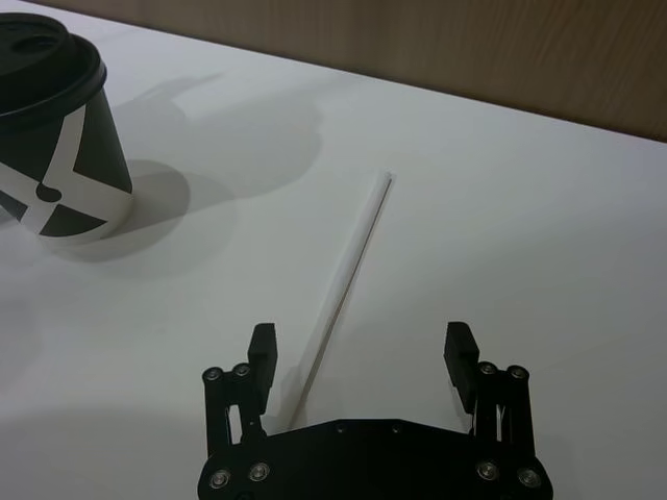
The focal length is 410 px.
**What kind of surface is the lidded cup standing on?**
The cup is standing on a smooth, white, flat surface.

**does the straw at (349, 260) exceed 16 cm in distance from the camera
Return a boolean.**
True

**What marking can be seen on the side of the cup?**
The side of the cup has pale crossing bands with a small dark rounded mark where they meet.

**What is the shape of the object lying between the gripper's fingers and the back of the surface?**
The object is long, thin and straight, like a slender rod.

